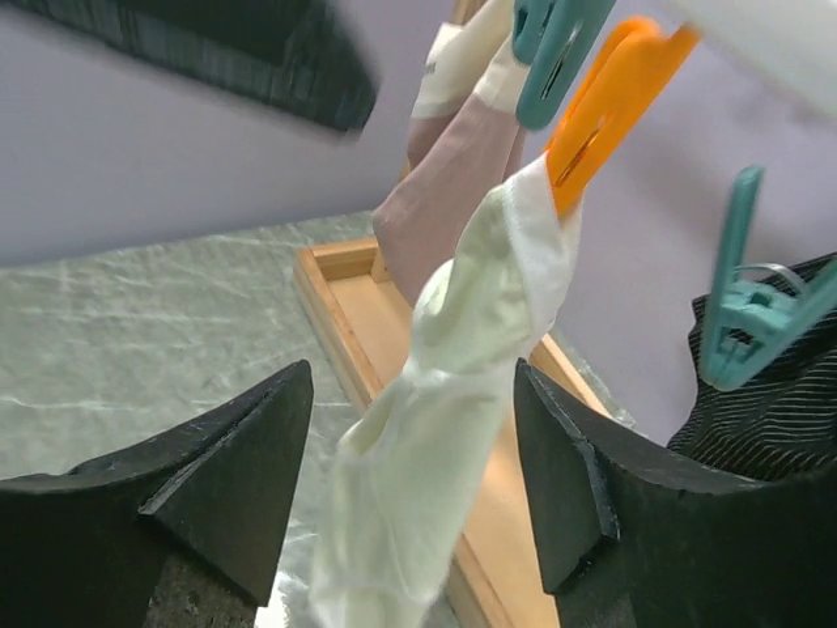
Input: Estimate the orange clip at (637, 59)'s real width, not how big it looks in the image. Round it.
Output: 2 centimeters
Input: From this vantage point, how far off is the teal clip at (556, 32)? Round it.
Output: 18 centimeters
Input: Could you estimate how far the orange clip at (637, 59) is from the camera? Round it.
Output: 13 centimeters
